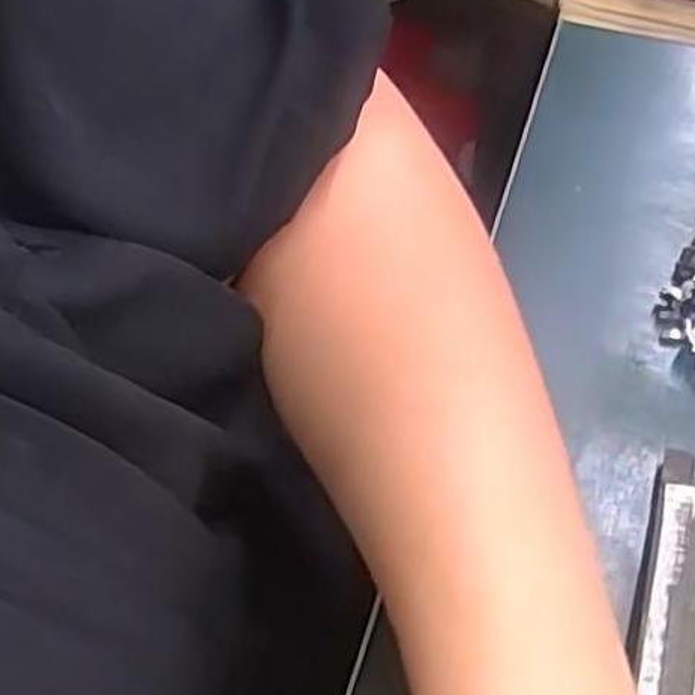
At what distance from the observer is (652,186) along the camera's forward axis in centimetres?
40.5

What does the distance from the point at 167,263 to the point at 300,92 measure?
6.3cm

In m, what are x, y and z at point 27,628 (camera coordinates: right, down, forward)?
(-0.057, 0.050, 0.188)

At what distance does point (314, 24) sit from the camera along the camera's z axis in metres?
0.271

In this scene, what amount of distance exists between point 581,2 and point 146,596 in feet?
1.280

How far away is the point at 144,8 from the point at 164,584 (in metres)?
0.138

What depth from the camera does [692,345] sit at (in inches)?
13.70

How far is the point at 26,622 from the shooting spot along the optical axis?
0.188 m

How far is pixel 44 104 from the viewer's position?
218 mm

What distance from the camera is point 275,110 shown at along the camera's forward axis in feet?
0.861

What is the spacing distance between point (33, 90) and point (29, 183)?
0.067ft

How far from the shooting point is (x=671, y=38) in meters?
0.464

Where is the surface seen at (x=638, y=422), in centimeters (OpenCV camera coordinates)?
(10.2, 2.6, 34.1)

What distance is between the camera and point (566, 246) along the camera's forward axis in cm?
39.2

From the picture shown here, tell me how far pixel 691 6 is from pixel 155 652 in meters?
0.412

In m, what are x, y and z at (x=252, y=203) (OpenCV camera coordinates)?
(-0.024, -0.038, 0.253)

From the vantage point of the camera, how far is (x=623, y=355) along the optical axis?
35.4cm

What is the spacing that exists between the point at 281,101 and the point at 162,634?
137mm
